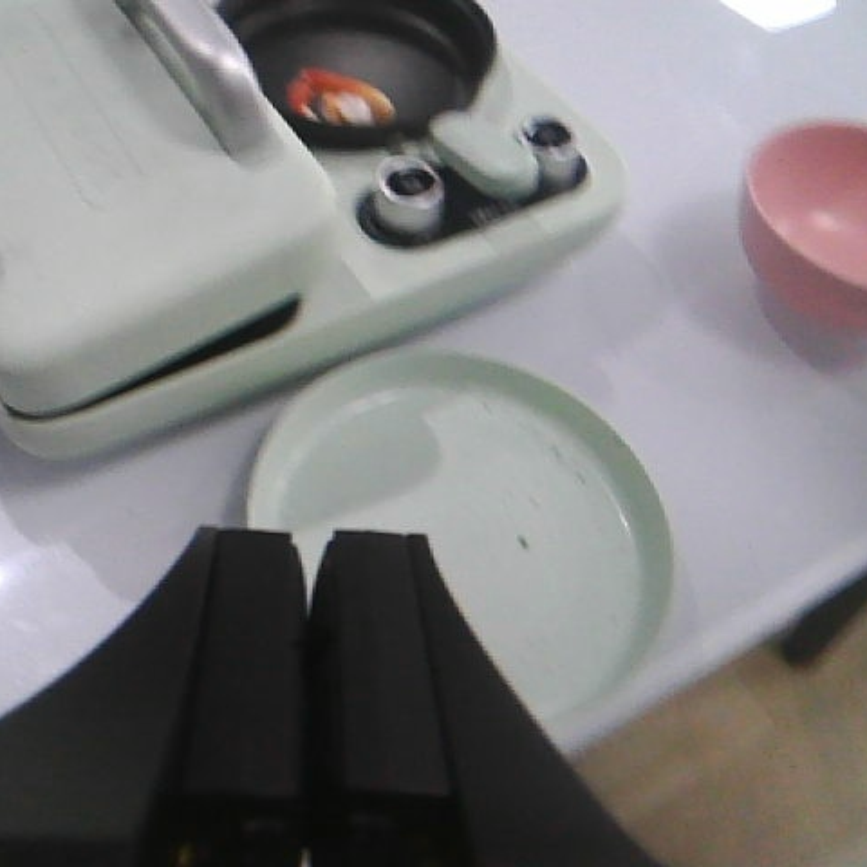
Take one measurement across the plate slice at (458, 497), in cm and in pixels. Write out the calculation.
True span ≈ 18.5 cm
Opposite edges: (298, 396), (659, 623)
Apparent span = √((659 − 298)² + (623 − 396)²) = 426 px
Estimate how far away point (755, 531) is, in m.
0.413
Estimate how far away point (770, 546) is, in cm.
40.9
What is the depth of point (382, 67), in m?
0.525
